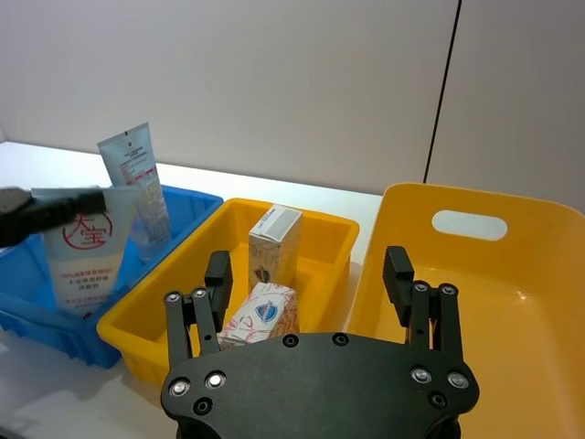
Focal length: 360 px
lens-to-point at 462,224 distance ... 55 centimetres
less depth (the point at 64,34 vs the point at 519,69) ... the point at 519,69
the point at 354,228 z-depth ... 43 centimetres
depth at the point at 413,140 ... 57 centimetres
